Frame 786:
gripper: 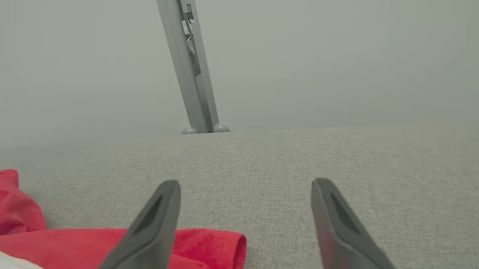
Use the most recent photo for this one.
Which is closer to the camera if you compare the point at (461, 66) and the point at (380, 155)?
Depth-wise, of the point at (461, 66) and the point at (380, 155), the nearer is the point at (380, 155).
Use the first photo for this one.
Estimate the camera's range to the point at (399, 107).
The depth at the point at (399, 107) is 65.6cm.
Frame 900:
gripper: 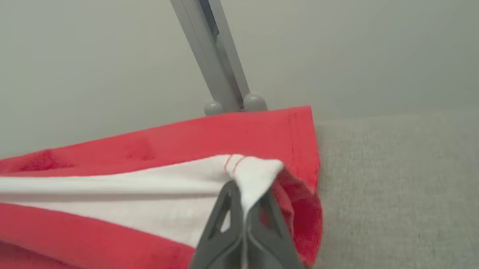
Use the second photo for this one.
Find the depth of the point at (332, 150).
Seen from the camera, the point at (332, 150) lies at a depth of 21.9cm.
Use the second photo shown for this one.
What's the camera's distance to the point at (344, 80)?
The point at (344, 80) appears at a camera distance of 50.8cm.
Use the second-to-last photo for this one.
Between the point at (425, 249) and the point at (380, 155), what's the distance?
In the real scene, the point at (425, 249) and the point at (380, 155) are separated by 13.5cm, point to point.
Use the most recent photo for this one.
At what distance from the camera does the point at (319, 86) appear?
From where the picture was taken, the point at (319, 86) is about 53.0cm away.
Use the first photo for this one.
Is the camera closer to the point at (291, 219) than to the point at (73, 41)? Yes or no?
yes
